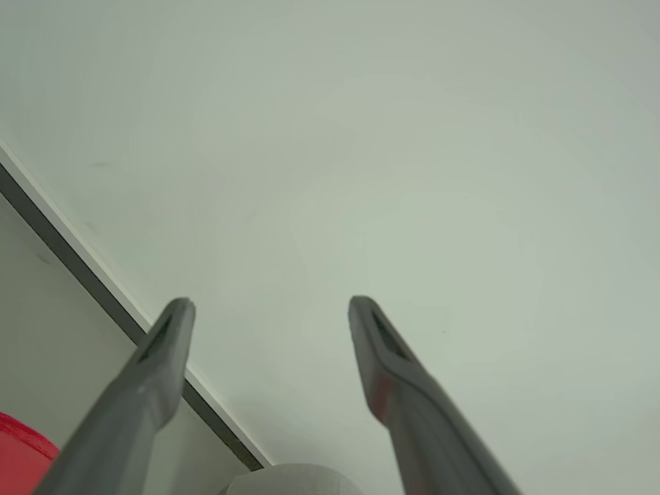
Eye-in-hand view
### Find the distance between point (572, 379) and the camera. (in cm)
91.5 cm

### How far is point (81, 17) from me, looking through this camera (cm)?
51.3 cm

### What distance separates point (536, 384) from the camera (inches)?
35.9 in

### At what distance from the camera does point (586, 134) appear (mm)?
680 mm

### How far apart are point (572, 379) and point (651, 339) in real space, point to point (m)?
0.173 m

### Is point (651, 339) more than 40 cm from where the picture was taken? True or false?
true

